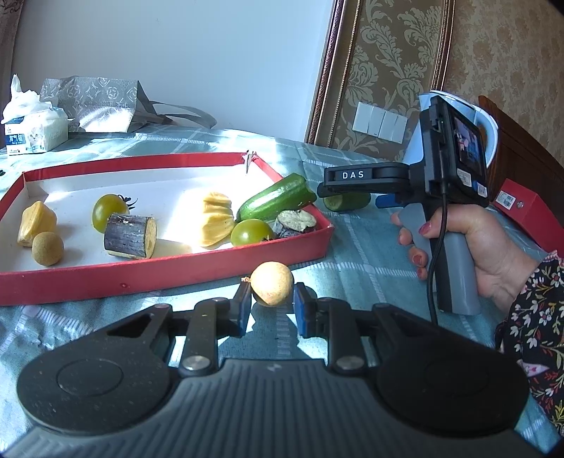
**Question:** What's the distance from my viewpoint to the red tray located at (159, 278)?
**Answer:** 6.4 in

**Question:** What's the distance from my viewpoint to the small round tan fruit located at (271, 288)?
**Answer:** 5.3 in

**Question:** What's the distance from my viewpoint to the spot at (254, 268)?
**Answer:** 8.0 in

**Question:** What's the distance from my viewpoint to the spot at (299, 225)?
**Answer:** 8.9 in

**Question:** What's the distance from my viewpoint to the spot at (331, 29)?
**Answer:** 22.1 in

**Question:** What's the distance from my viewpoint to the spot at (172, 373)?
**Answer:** 2.1 in

